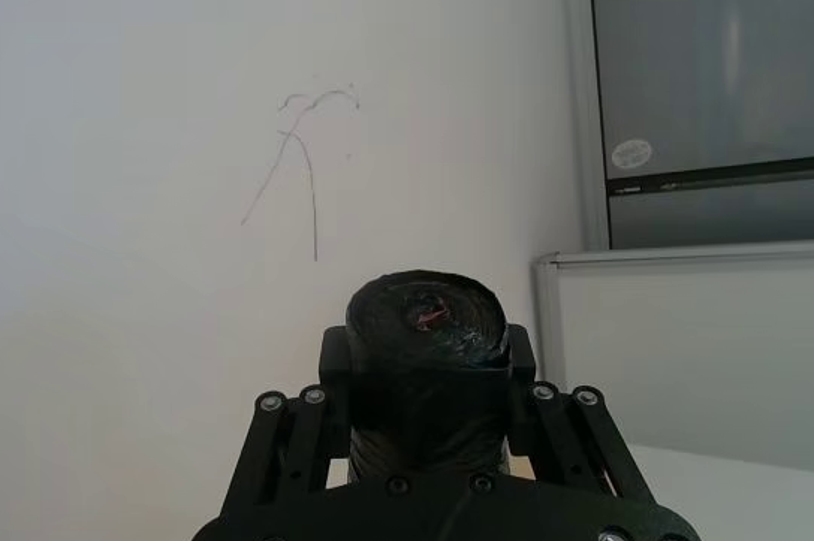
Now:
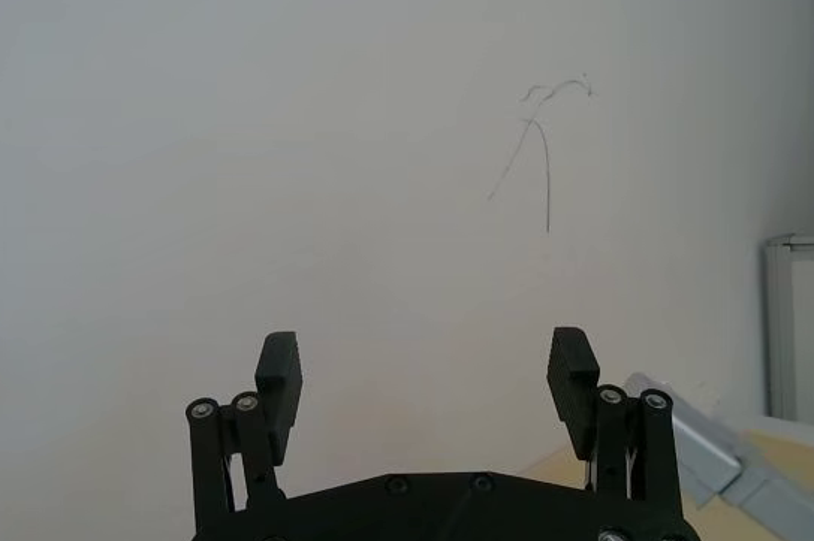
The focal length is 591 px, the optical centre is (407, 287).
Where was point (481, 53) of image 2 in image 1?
[221, 48]
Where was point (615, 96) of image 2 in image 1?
[385, 111]
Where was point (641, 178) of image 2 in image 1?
[416, 199]
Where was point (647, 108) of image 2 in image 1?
[419, 125]
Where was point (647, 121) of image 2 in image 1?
[419, 139]
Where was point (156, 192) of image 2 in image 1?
out of view
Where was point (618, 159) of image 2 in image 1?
[392, 178]
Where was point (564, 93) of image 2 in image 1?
[328, 104]
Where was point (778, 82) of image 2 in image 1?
[538, 109]
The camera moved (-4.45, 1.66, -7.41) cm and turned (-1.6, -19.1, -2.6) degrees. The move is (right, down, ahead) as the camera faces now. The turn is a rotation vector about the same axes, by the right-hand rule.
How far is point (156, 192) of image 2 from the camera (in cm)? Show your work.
Same point in image 1: out of view, so can't triangulate
Depth ~ 34.6 cm
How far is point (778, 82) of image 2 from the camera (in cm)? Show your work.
Same point in image 1: (538, 109)
Lens distortion: small
Without the rotation = (538, 109) rotated by (1.6, 19.1, 2.6) degrees = (783, 75)
Shift in y = 75 - 82 = -7 px, too small to triangulate
Depth ~ 90.7 cm
